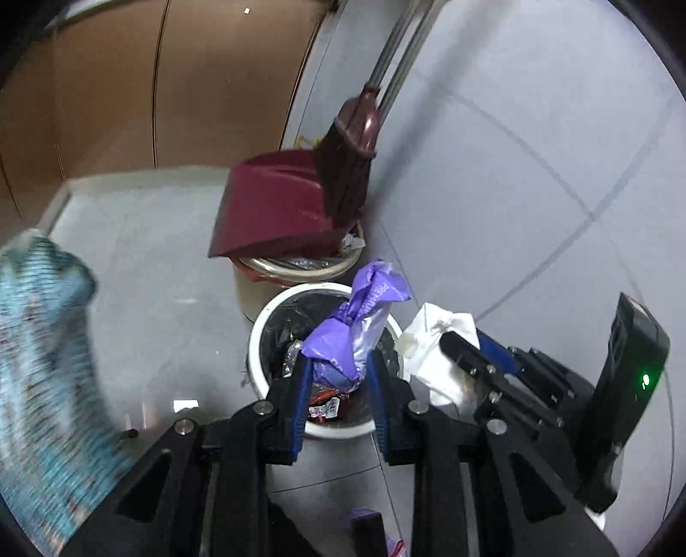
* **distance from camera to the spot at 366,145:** 30.4 cm
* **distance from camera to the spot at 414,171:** 41.7 cm
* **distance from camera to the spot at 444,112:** 33.0 cm
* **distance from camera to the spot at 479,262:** 31.0 cm
